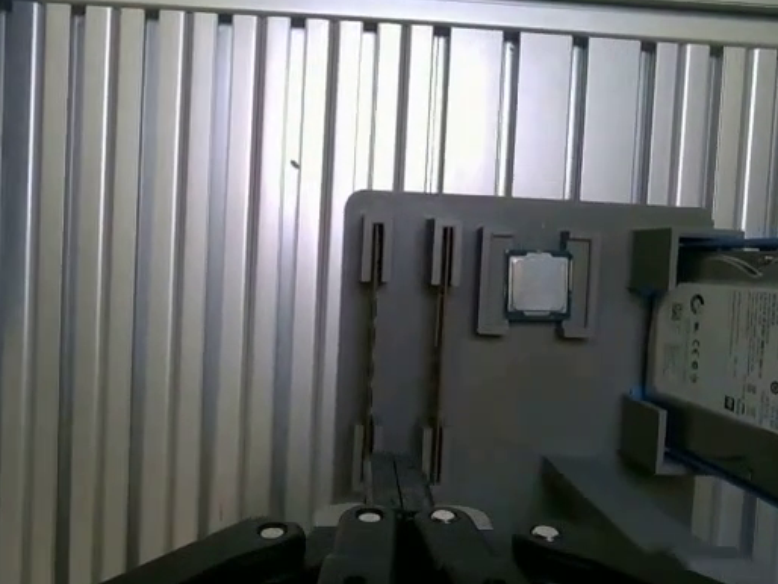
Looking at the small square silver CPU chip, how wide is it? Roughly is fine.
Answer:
34 mm
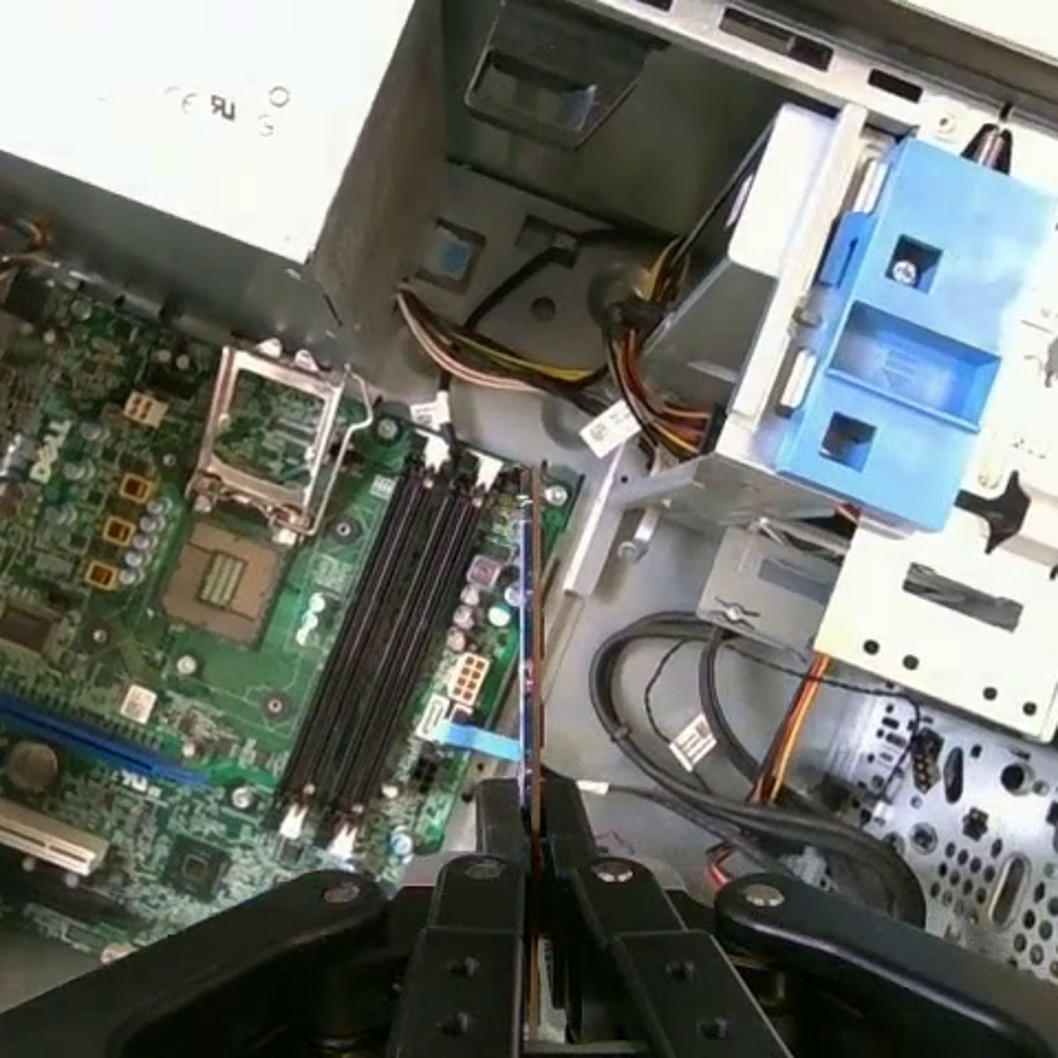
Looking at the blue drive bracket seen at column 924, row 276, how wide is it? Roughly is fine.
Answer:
43 mm
